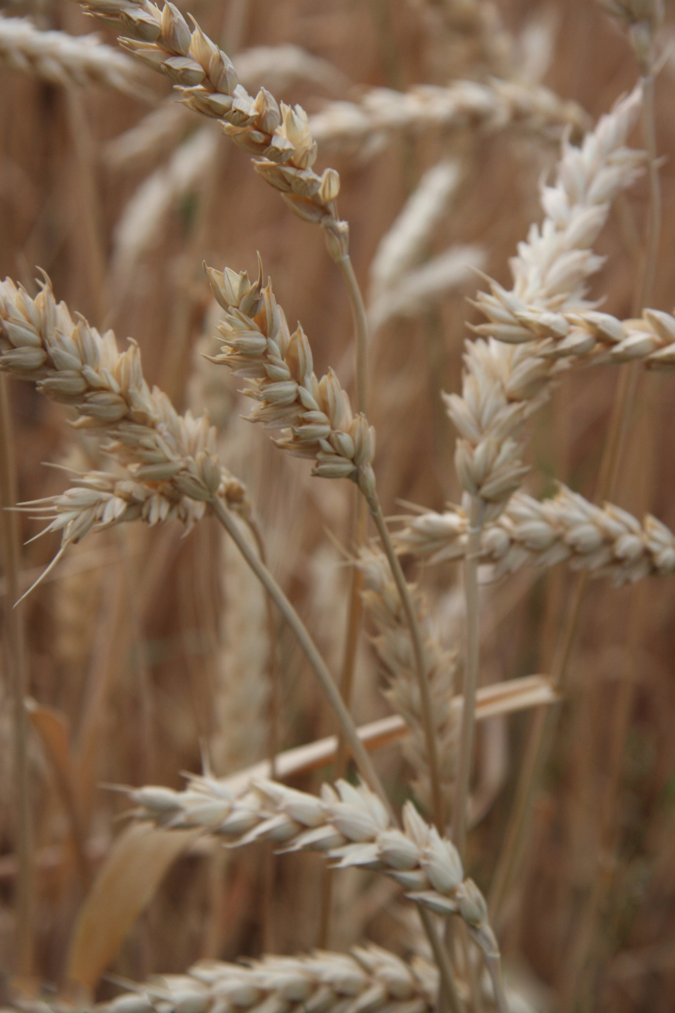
Q: The beige wheat husk at (546, 291) vs the dried wheat leaf at (121, 898), which is nearer the lens?
A: beige wheat husk
Q: To pick up the straw-colored stalk at (616, 425), how wide is it across? Measure in centimeters.
A: 0.3
Q: Width across the dried wheat leaf at (121, 898), please. Measure in centimeters.
A: 1.4
Q: For my lab report, what is the width of the wheat ear at (332, 834)? Measure in centimeters.
A: 1.4
